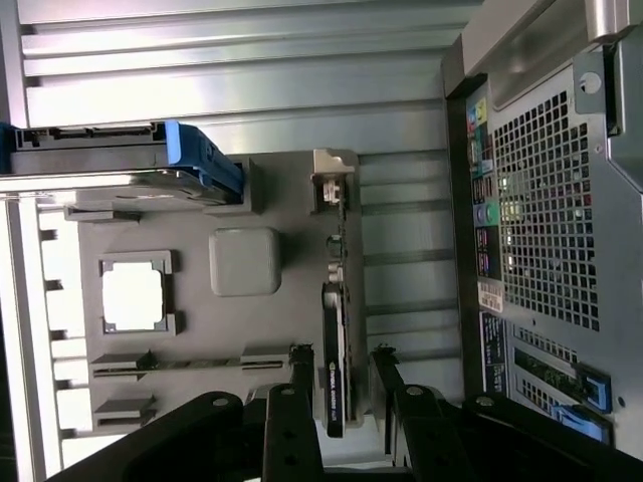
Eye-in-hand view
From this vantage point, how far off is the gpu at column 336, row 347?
About 23.4 centimeters.

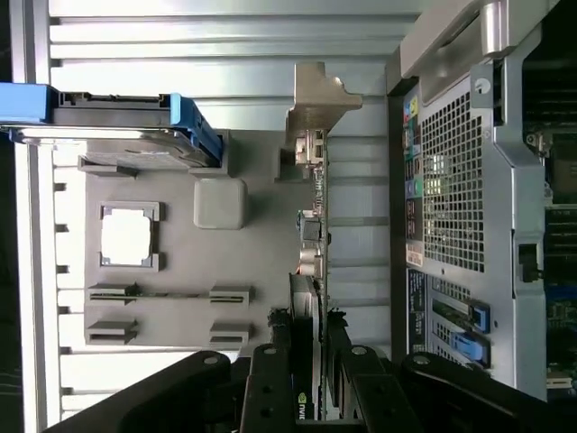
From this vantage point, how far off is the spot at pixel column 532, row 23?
About 18.2 centimeters.

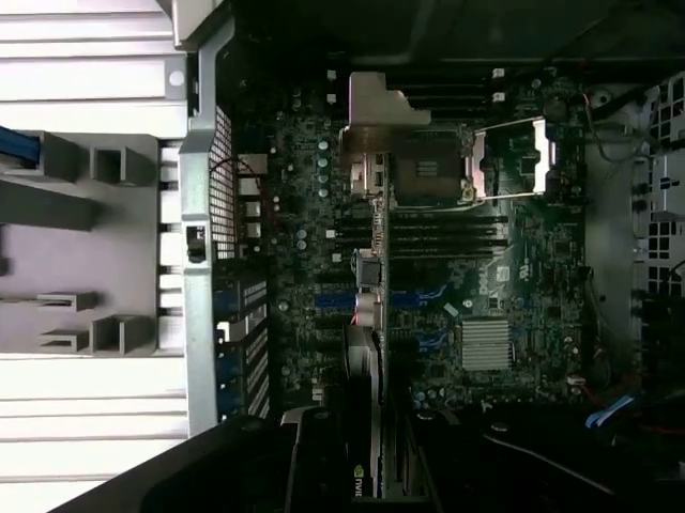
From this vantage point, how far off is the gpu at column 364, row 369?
About 14.3 centimeters.

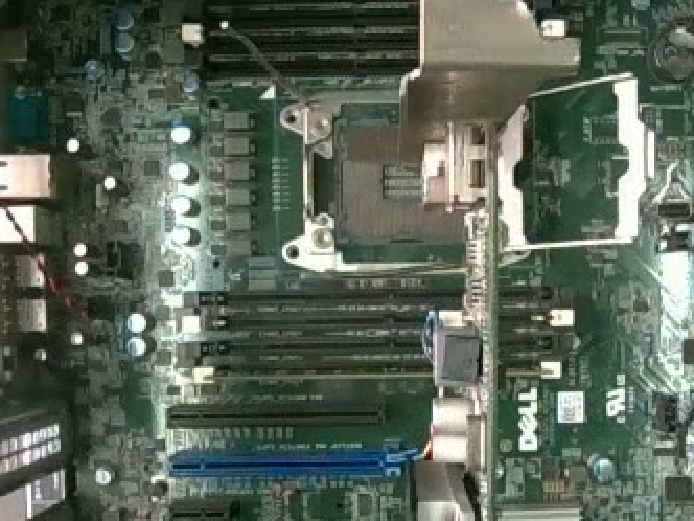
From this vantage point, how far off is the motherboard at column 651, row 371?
About 33.6 centimeters.

